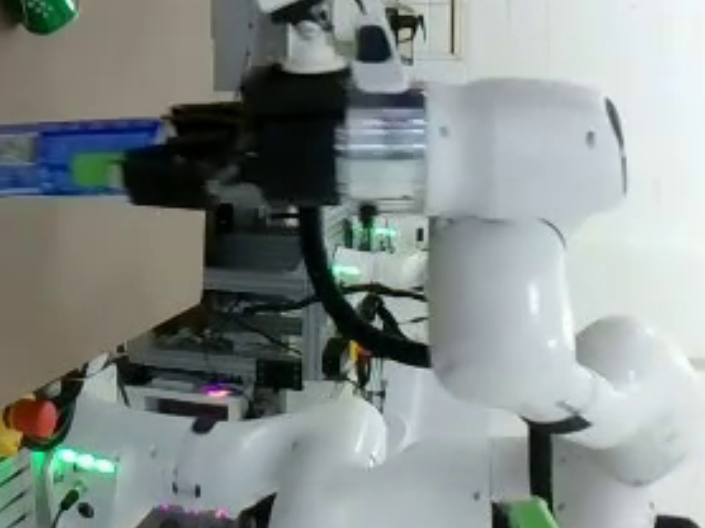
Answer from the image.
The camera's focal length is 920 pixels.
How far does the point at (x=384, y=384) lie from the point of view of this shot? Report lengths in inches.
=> 113.5 in.
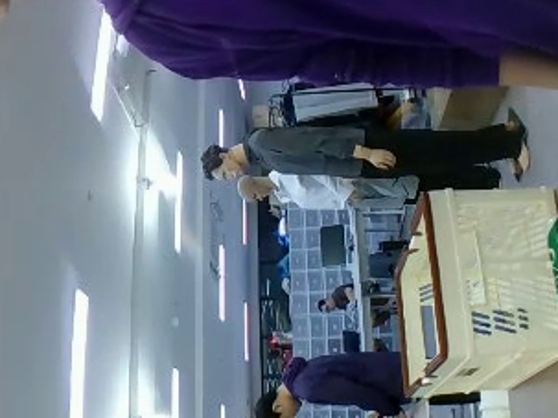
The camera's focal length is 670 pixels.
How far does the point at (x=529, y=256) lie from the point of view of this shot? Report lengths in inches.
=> 35.6 in.
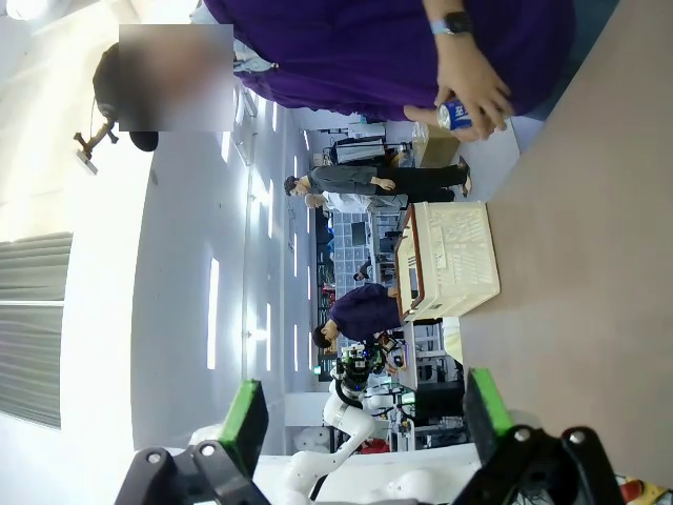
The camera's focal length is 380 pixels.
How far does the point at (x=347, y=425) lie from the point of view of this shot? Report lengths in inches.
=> 45.8 in.
